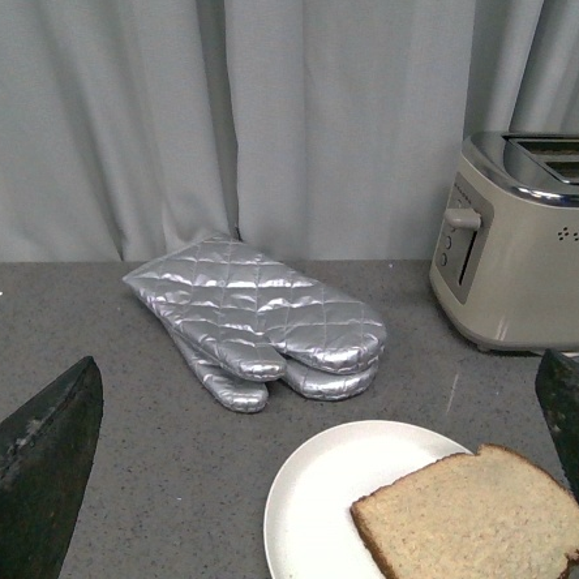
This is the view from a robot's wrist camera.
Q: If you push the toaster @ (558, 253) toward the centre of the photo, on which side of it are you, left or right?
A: right
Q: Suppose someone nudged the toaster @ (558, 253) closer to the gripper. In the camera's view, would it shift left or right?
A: left
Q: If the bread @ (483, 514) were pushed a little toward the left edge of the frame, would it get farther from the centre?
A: no
